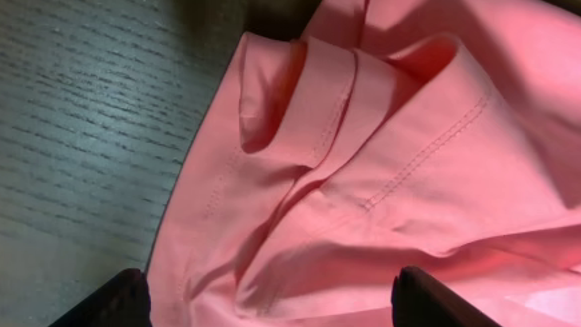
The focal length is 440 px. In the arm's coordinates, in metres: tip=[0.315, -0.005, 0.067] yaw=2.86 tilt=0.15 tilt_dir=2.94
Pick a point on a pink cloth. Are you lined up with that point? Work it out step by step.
Pink cloth: pixel (453, 138)
Going straight down, the gripper lands at: (241, 152)
Error right in the image ≈ 0.070 m
Error up in the image ≈ 0.009 m
Image right, in the arm's axes = (cos(yaw), sin(yaw)) = (cos(2.86), sin(2.86)) = (-0.961, 0.278)
Image up, in the arm's axes = (-sin(yaw), cos(yaw)) = (-0.278, -0.961)
Move = error right × image right + error up × image up = 0.070 × (-0.961, 0.278) + 0.009 × (-0.278, -0.961) = (-0.070, 0.011) m
Target = tip + move = (0.315, -0.005) + (-0.070, 0.011) = (0.245, 0.006) m
Distance to move = √((-0.070)² + 0.011²) = 0.071 m
Lined up (within 0.02 m)? 0.071 ≥ 0.02, so no
